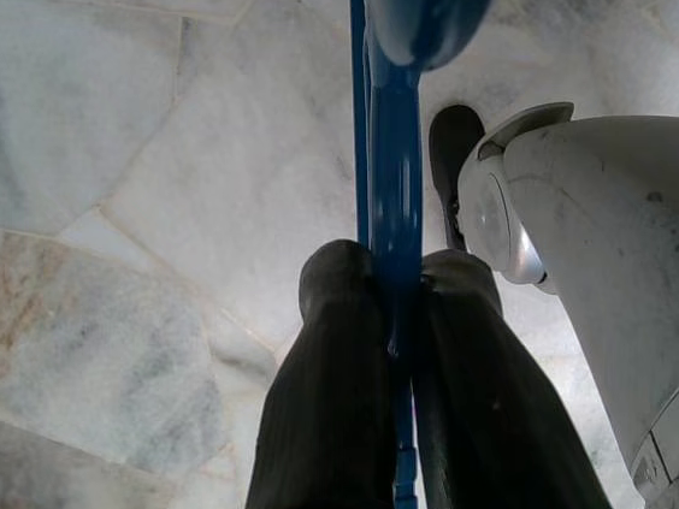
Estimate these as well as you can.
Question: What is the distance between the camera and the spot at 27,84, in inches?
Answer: 24.6in

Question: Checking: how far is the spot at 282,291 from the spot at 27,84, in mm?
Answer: 414mm

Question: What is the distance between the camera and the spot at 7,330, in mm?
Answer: 723mm

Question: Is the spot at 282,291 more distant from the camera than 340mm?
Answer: Yes

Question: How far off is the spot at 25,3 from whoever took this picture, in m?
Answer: 0.602m

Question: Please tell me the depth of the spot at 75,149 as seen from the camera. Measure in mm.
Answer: 636mm

